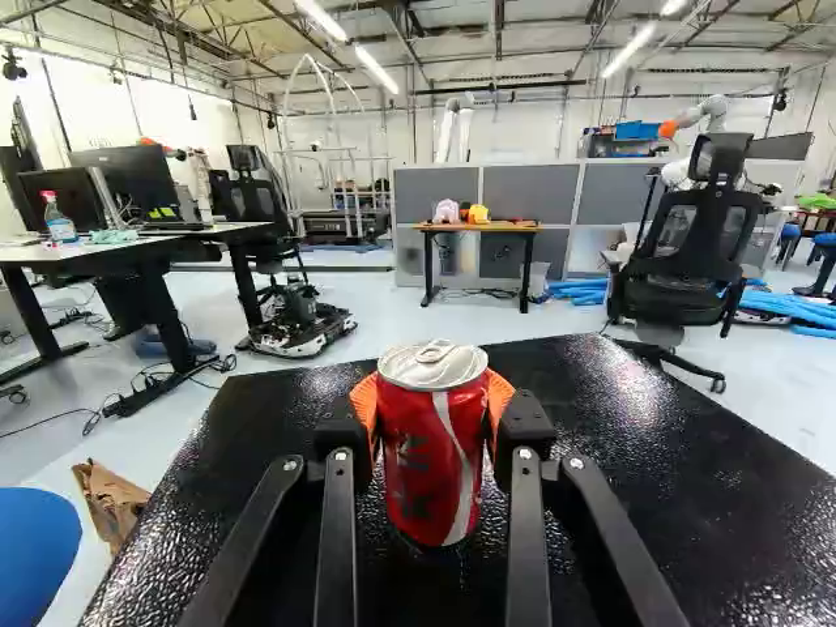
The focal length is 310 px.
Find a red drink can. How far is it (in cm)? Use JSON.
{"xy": [431, 460], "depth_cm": 14.8}
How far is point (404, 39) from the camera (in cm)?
552.8
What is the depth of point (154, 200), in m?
1.681
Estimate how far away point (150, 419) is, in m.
1.492
